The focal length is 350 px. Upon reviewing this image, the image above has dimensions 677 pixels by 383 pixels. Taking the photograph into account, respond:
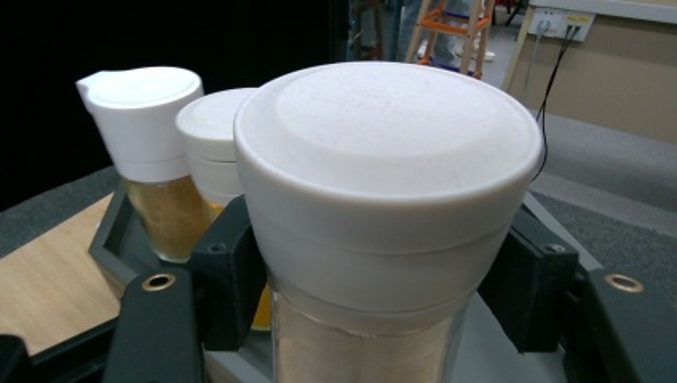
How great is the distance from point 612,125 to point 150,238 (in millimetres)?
1619

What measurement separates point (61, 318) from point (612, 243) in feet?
5.345

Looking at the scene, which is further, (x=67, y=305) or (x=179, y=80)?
(x=67, y=305)

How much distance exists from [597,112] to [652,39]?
0.885 feet

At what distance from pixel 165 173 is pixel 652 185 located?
6.746 ft

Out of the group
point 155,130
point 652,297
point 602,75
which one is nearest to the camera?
point 652,297

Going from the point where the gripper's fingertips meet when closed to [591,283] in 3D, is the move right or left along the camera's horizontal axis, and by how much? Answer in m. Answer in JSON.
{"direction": "right", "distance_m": 0.038}

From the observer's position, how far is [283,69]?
1.407 m

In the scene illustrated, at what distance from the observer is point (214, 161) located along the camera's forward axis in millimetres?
136

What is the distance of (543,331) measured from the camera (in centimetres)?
7.4

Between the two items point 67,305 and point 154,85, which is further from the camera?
point 67,305

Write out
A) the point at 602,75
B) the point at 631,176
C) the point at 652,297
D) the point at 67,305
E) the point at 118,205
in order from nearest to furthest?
the point at 652,297 < the point at 118,205 < the point at 67,305 < the point at 602,75 < the point at 631,176

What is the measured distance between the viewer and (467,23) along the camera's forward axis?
164.9 cm

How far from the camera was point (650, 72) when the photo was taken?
1170 millimetres

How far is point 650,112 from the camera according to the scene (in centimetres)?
122.5

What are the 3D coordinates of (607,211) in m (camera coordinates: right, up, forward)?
(1.126, -0.078, 1.433)

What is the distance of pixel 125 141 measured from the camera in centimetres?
17.5

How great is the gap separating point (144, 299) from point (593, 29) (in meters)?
1.570

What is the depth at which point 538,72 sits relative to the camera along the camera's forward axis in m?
1.345

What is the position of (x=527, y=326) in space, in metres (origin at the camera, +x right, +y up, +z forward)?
(0.041, -0.029, 0.074)

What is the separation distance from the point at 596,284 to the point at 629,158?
2.213 meters

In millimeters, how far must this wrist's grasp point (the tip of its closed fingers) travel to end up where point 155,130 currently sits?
125

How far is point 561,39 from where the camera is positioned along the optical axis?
1.249 m

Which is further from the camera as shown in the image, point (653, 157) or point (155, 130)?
point (653, 157)

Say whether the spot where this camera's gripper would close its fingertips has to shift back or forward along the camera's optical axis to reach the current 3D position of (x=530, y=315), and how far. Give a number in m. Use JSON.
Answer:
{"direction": "back", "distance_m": 0.040}

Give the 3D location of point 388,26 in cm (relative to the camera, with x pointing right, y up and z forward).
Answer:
(30.2, 97.6, 202.3)

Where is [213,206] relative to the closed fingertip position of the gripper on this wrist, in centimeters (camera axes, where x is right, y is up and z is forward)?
(-6.2, 0.2, 3.5)
